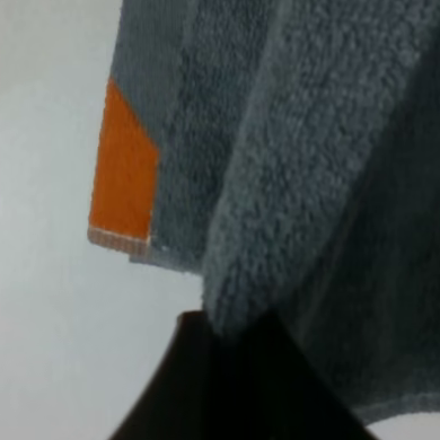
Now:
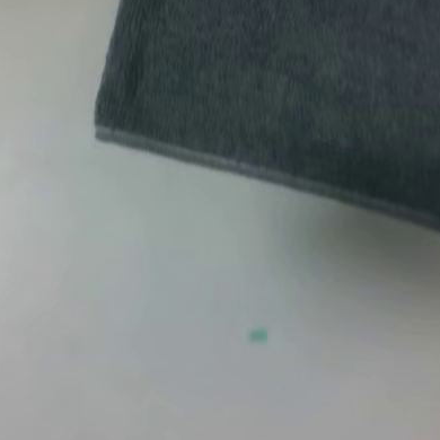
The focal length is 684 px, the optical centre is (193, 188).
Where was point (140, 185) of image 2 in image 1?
[120, 320]
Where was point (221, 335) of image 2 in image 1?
out of view
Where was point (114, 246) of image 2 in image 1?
[95, 401]
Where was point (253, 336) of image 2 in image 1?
out of view
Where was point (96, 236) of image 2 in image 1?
[70, 390]
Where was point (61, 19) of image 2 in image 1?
out of view
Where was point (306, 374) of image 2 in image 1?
out of view
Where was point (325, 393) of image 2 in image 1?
out of view
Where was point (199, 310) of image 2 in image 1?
out of view
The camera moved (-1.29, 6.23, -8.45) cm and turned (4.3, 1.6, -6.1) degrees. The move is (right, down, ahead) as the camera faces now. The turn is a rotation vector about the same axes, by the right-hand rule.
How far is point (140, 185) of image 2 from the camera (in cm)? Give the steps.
Match in image 1: (120, 320)
Lens distortion: small
With the camera's turn undone = (120, 320) rotated by (-4.3, -1.6, 6.1) degrees = (83, 365)
Parallax in y = 365 - 185 = 180 px
Pixels from centre = 365 - 188 = 177 px
Depth = (focal length × move down - pixels from centre × move ahead) / parallax = (684 × 6.23 - 177 × (-8.45)) / 180 = (4261.32 - (-1495.65)) / 180 = 5756.97 / 180 = 32.0 cm
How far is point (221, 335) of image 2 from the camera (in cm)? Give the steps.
Match in image 1: out of view, so can't triangulate
Estimated depth ≈ 32.5 cm
